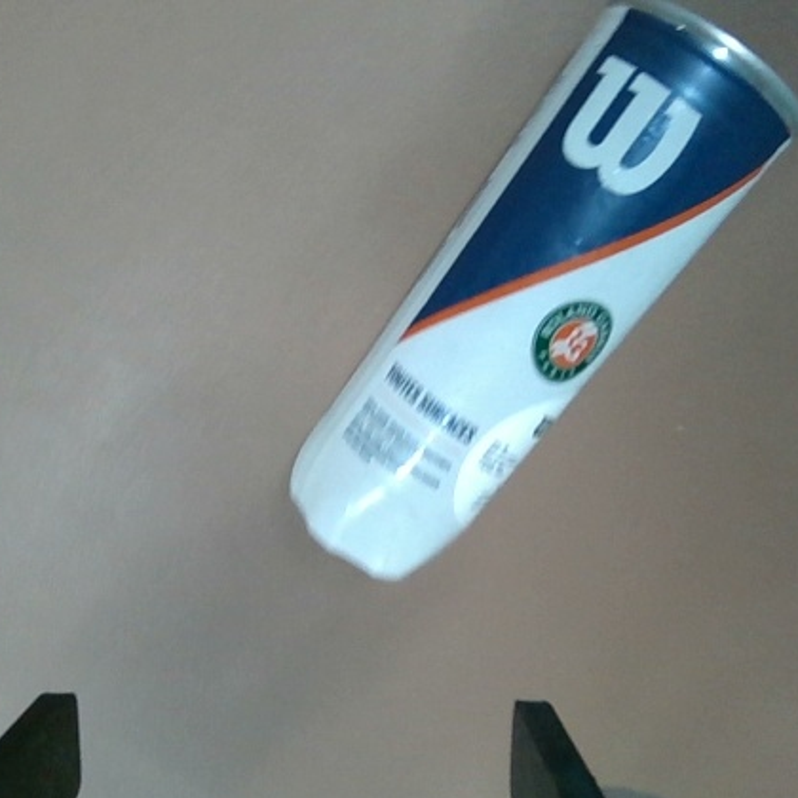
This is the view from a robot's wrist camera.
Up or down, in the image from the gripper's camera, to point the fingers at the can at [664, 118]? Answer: up
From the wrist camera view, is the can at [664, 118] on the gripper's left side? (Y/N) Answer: N
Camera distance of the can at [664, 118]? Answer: 215 mm
